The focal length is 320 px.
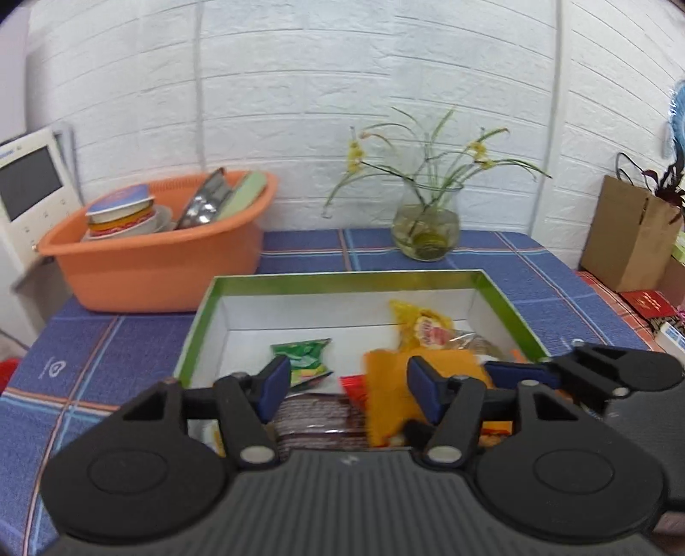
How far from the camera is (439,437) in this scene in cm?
6.6

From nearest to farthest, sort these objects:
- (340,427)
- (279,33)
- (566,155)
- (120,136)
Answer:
(340,427) → (279,33) → (120,136) → (566,155)

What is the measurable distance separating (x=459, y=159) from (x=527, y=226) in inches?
9.61

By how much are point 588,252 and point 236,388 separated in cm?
86.9

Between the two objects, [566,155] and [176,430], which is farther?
[566,155]

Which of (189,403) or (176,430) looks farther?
(189,403)

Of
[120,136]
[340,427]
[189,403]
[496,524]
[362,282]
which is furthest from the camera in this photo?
[120,136]

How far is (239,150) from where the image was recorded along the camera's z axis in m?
0.481

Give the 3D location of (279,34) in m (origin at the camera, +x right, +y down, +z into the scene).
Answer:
(-0.117, -0.398, 0.382)

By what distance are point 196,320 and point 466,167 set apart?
41.2cm

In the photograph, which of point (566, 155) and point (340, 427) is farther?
point (566, 155)

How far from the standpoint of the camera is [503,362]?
182 millimetres

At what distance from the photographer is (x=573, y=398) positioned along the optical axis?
0.136m

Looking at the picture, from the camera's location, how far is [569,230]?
2.111 feet

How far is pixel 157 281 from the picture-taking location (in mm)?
301

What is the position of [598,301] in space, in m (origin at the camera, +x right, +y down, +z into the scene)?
(0.398, 0.028, 0.406)

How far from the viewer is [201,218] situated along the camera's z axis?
301mm

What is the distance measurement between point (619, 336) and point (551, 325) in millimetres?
126

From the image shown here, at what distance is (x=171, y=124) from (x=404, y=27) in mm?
426

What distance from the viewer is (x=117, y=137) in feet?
1.365

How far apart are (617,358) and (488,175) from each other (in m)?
0.506

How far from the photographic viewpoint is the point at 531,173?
1.841ft

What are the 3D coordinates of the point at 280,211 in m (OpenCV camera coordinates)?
(-0.131, -0.131, 0.550)
